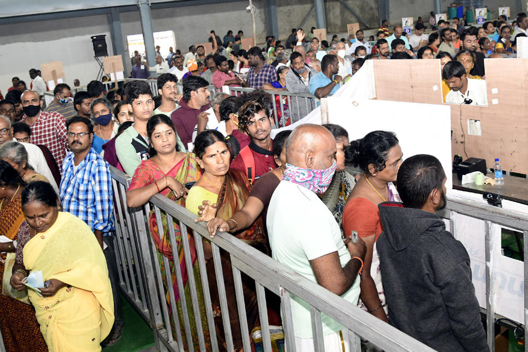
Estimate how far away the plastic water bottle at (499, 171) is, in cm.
426.2
